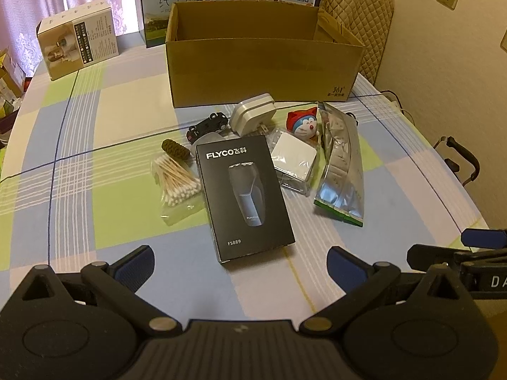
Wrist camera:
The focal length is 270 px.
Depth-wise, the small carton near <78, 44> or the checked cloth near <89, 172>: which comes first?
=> The checked cloth is closer to the camera.
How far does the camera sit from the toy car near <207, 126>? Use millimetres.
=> Close to 393 mm.
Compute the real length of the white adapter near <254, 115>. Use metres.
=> Estimated 0.075 m.
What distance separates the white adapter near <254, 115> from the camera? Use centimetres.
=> About 36.1 cm.
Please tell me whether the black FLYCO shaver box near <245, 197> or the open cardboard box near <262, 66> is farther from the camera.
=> That's the open cardboard box.
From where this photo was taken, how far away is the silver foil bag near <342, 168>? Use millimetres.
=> Around 316 mm.
